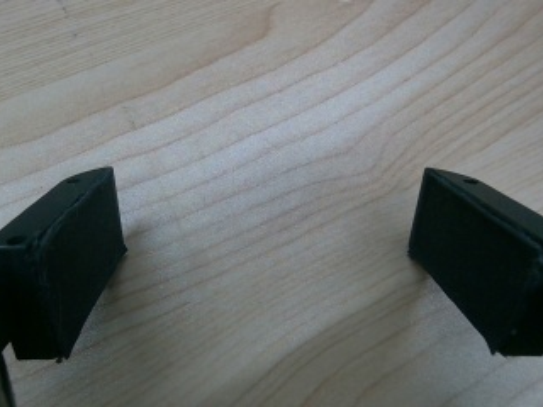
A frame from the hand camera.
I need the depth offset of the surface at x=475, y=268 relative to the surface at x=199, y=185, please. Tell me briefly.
-3.3cm.
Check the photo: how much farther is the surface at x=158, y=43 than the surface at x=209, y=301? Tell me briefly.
by 3.1cm
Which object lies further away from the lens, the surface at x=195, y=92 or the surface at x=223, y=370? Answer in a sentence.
The surface at x=195, y=92 sits farther back.
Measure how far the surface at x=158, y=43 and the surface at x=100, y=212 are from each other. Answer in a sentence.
It comes to 7.7cm.
